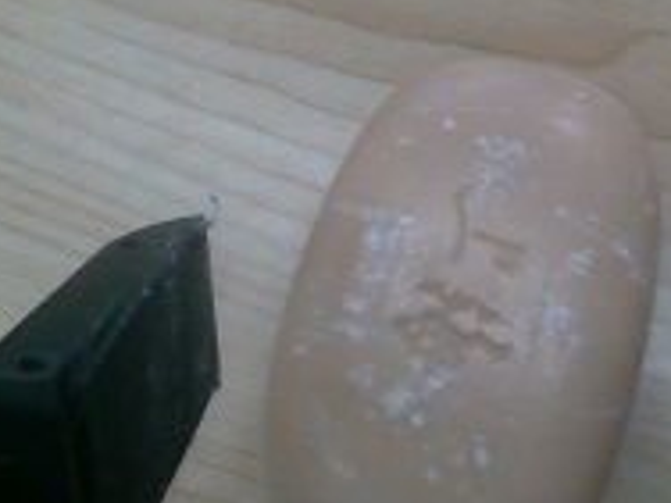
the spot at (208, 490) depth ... 0.141 metres
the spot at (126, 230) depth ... 0.162 metres
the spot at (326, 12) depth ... 0.170 metres
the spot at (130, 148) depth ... 0.168 metres
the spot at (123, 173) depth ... 0.166 metres
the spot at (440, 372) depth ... 0.113 metres
